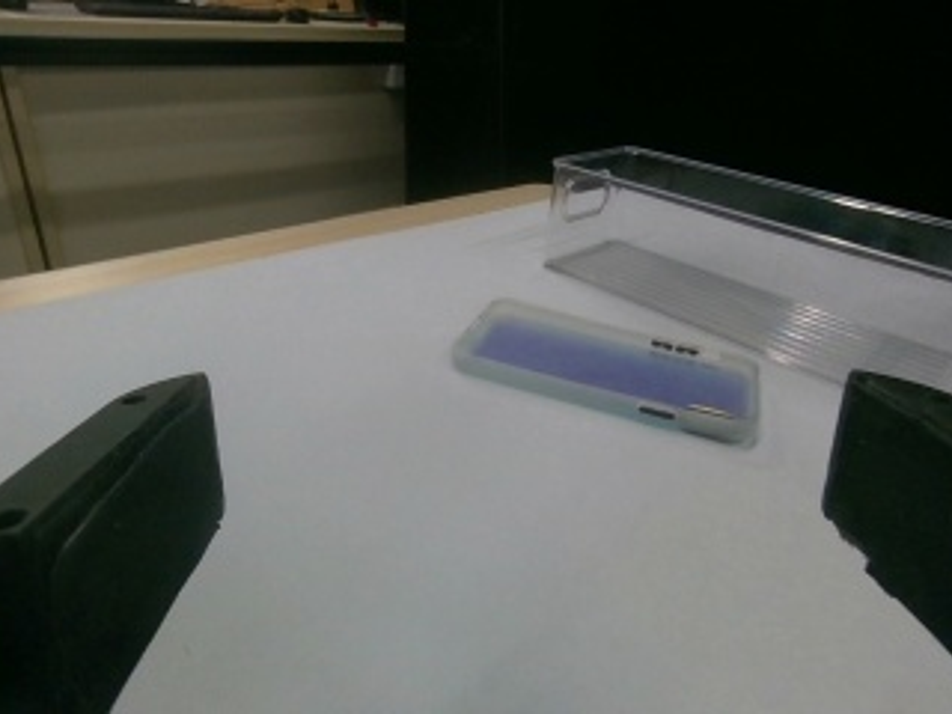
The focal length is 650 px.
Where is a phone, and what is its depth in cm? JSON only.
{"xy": [667, 382], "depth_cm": 31.9}
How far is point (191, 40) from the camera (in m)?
1.135
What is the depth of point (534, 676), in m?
0.175
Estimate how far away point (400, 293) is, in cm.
38.7
